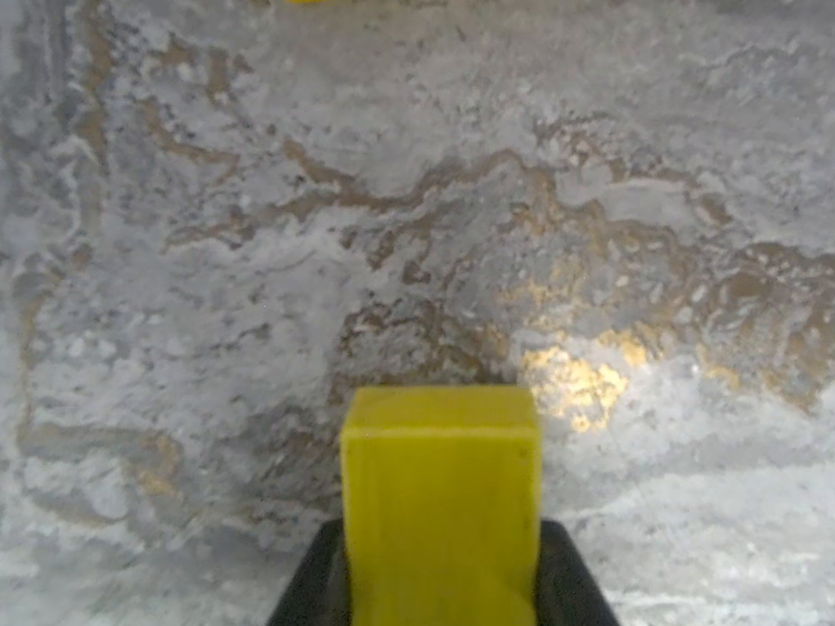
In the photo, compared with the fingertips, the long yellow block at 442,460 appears higher.
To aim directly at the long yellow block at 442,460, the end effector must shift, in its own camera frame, up.
